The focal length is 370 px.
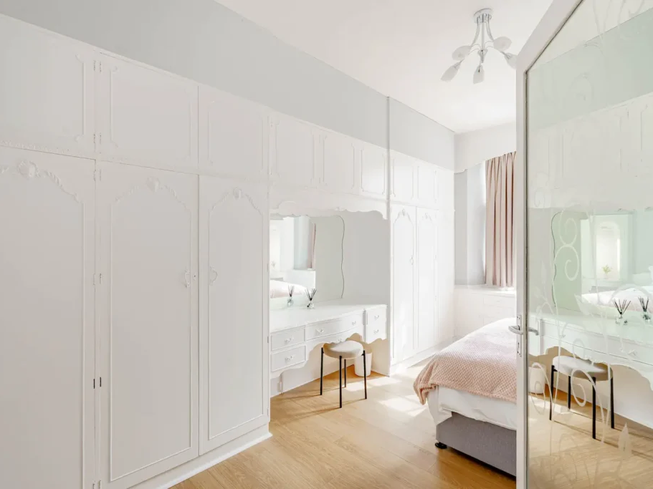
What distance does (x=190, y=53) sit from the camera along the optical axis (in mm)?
2208

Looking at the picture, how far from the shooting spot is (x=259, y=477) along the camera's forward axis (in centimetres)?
216

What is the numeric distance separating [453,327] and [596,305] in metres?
4.26

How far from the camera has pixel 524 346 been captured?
1.63 m

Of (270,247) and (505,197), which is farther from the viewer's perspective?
(505,197)

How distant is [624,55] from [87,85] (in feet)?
7.02

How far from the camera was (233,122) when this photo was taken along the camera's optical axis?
2.42 metres

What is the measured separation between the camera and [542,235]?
1488mm

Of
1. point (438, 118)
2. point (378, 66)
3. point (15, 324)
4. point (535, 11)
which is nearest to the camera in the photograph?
point (15, 324)

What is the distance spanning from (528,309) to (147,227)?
194cm

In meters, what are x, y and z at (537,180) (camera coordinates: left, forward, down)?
(-0.87, 1.55, -0.26)

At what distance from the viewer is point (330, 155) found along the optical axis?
10.6ft

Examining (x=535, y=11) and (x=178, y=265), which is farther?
(x=535, y=11)

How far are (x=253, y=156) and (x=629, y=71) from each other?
2045mm

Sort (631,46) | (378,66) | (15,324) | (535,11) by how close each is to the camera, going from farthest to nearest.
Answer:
1. (378,66)
2. (535,11)
3. (15,324)
4. (631,46)

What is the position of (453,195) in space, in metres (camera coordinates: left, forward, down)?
(-1.75, 5.16, -0.69)

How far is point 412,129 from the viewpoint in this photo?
14.0 feet

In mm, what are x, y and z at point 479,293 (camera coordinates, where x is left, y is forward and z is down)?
(-2020, 4927, 652)

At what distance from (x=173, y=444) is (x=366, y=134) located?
300 cm

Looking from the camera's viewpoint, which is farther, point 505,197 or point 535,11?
point 505,197

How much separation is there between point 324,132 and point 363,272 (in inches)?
63.6

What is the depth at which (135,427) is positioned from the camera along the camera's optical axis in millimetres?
1942

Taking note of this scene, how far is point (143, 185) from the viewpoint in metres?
1.98
